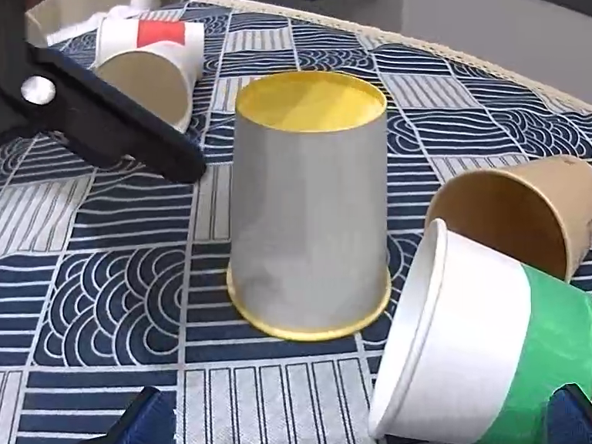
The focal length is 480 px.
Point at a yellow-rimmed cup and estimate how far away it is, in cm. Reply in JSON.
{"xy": [306, 274], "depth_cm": 17.4}
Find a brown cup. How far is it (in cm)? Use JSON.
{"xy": [563, 190], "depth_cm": 17.7}
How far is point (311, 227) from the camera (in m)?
0.16
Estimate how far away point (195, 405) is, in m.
0.17
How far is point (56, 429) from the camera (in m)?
0.15
